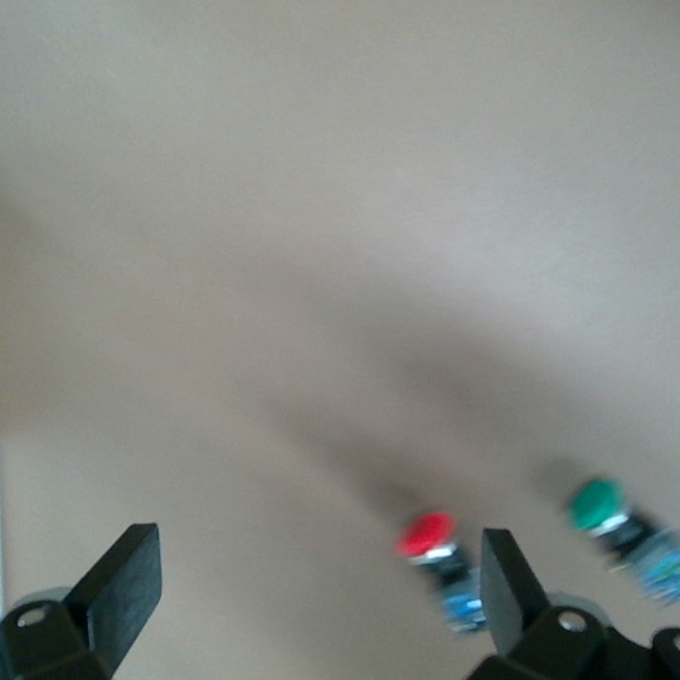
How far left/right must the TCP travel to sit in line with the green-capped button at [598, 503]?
That's 163 mm to the right.
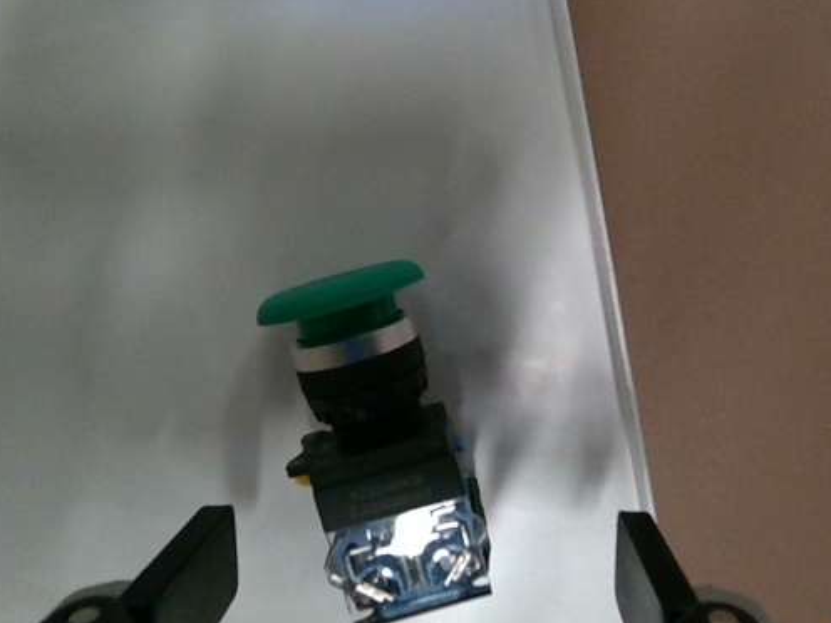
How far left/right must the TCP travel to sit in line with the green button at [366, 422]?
That's 14 mm to the left.
